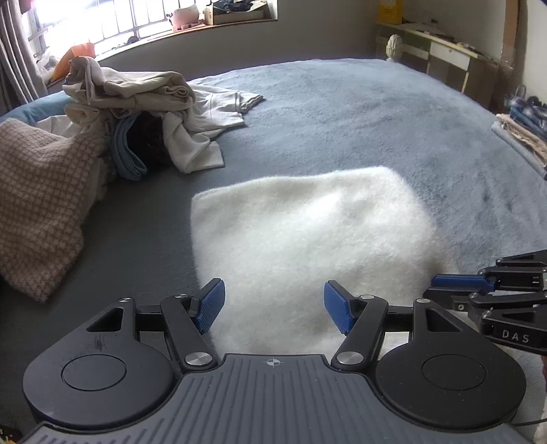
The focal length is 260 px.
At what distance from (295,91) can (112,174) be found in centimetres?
46.3

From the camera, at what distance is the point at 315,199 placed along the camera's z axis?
249 millimetres

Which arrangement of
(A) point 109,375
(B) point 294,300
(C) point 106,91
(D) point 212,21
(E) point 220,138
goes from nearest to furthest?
1. (A) point 109,375
2. (B) point 294,300
3. (C) point 106,91
4. (E) point 220,138
5. (D) point 212,21

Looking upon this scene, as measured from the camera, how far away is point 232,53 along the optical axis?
1211 millimetres

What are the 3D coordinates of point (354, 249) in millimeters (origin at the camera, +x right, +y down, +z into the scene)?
(66, 22, 201)

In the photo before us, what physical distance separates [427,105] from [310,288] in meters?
0.647

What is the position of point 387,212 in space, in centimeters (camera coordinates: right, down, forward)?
(10.4, -1.0, 21.9)

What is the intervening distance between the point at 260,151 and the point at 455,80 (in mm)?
1479

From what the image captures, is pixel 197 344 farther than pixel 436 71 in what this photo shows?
No

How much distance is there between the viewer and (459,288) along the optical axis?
0.499 ft

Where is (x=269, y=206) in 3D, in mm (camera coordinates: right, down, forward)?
(-5, -16, 252)

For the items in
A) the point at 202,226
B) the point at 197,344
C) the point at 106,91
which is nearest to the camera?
the point at 197,344

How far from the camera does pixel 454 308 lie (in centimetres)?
15.3

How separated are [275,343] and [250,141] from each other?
1.124 feet

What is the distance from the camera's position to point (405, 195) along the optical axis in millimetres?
223

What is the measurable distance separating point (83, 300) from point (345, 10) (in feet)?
6.119

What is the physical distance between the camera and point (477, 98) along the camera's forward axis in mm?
1096

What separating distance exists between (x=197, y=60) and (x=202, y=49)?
0.073 metres

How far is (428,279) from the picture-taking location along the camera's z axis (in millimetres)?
174

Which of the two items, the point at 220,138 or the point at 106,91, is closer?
the point at 106,91

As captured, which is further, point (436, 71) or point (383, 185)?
point (436, 71)

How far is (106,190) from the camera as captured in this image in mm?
360

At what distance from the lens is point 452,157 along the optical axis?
15.15 inches
